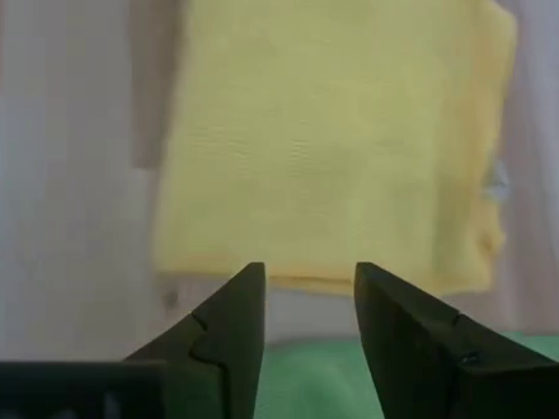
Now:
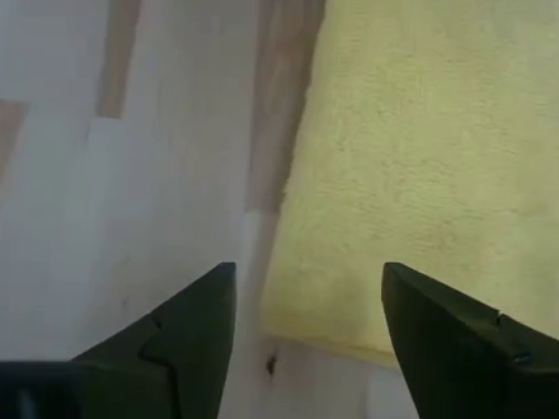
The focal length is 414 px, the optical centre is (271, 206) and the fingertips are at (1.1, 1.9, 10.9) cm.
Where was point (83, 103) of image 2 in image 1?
out of view
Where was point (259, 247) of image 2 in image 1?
[150, 197]
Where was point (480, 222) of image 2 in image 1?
[348, 156]
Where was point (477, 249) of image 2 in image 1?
[345, 180]
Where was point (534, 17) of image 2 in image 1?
out of view
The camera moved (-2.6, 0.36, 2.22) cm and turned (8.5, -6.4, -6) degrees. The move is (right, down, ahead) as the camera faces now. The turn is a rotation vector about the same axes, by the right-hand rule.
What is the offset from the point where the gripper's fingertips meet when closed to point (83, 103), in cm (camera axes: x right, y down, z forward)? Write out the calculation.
Same point in image 1: out of view, so can't triangulate
Depth by eye ≈ 13.9 cm
Right of the camera = (x − centre x) × depth ÷ focal length = (83 − 271) × 13.9 ÷ 414 = -6.3 cm
Down from the camera = (y − centre y) × depth ÷ focal length = (103 − 206) × 13.9 ÷ 414 = -3.5 cm
From the fingertips = (right, down, depth) − fingertips = (-6.3, -3.5, 13.9) − (1.1, 1.9, 10.9) = (-7.4, -5.4, 3.0) cm
Would closing now pinch that exact spot? no
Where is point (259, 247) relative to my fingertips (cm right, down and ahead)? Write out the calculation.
Same point in image 1: (150, 197)
Lens distortion: small
With the camera's turn undone = (150, 197) rotated by (-8.5, 6.4, 6) degrees = (197, 248)
Shift in x = 197 − 259 = -62 px
Pixels from centre = 197 − 271 = -74 px
Depth = (focal length × move right − pixels from centre × move ahead) ÷ shift = (414 × (-2.6) − (-74) × 2.22) ÷ (-62) = (-1076.4 − (-164.28)) ÷ (-62) = -912.12 ÷ (-62) = 14.7 cm
Right of the camera = (x − centre x) × depth ÷ focal length = (259 − 271) × 14.7 ÷ 414 = -0.4 cm
Down from the camera = (y − centre y) × depth ÷ focal length = (247 − 206) × 14.7 ÷ 414 = 1.5 cm
From the fingertips = (right, down, depth) − fingertips = (-0.4, 1.5, 14.7) − (1.1, 1.9, 10.9) = (-1.5, -0.4, 3.8) cm
Would closing now pinch that exact spot? no
